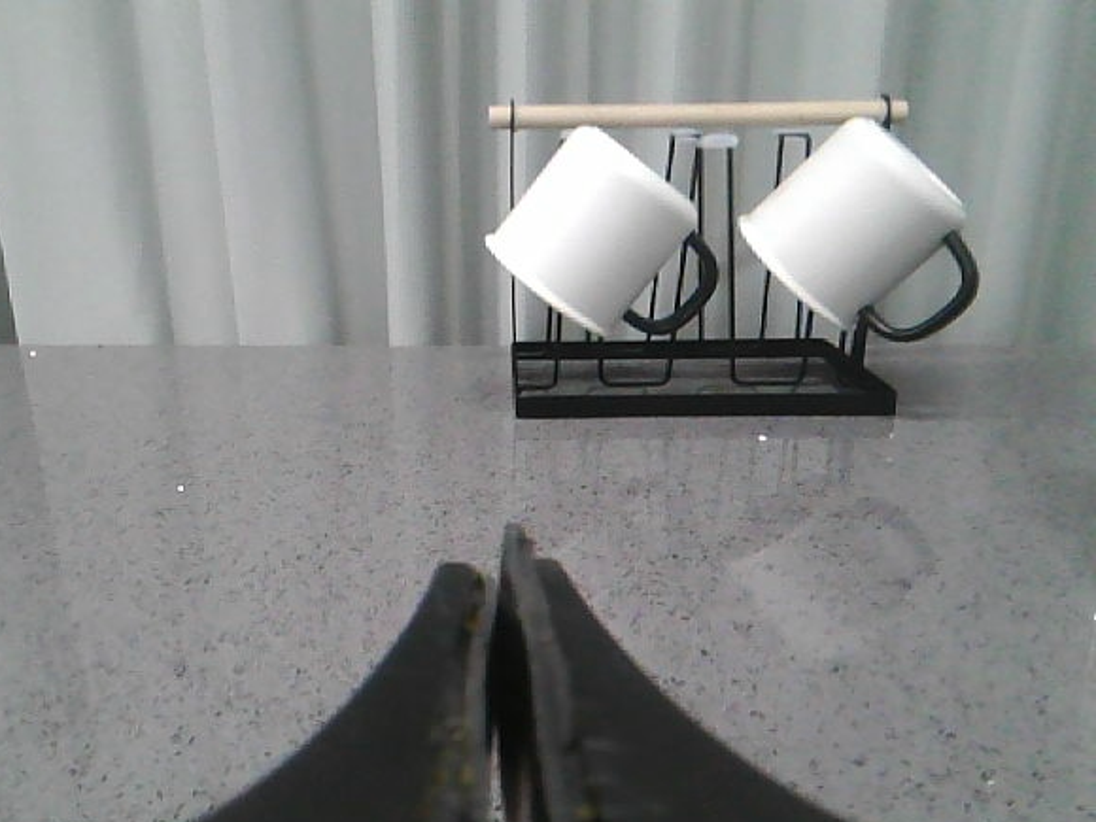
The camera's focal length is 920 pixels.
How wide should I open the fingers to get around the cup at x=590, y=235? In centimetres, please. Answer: That'd be about 8.6 centimetres.
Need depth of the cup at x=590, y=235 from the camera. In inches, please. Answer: It's 19.2 inches away.
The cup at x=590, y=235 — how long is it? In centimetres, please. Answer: Around 12.3 centimetres, longest side.
